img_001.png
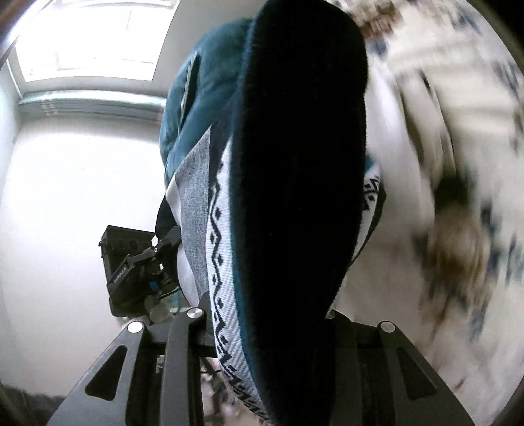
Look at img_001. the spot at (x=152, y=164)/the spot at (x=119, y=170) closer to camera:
spot at (x=119, y=170)
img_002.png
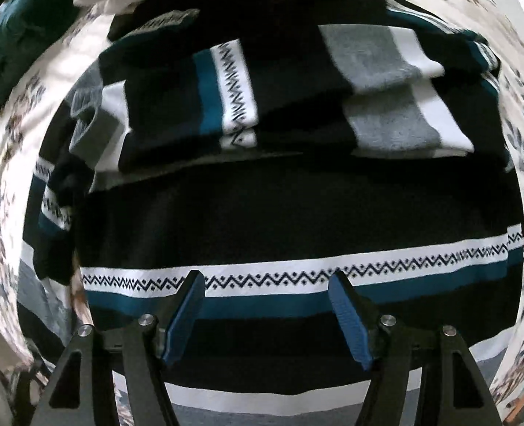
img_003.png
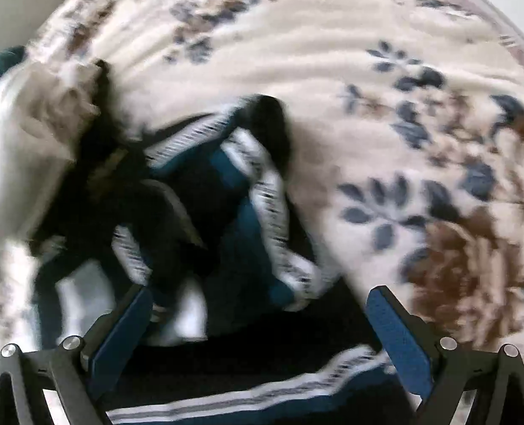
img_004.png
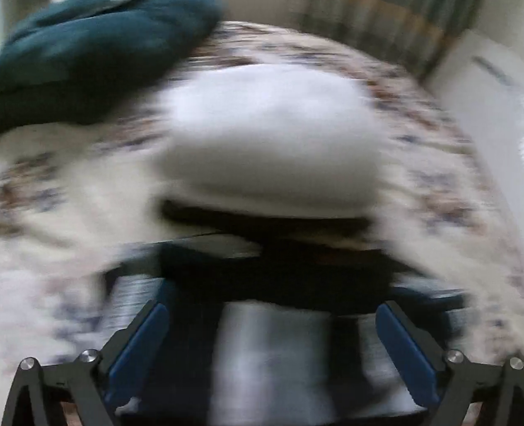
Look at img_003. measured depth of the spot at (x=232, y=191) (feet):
0.8
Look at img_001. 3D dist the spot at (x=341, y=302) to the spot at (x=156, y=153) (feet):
7.1
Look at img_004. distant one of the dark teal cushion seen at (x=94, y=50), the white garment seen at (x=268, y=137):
dark teal cushion
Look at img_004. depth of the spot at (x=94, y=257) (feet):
0.9
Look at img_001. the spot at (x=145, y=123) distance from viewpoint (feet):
5.9
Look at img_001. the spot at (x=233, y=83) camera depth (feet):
1.8
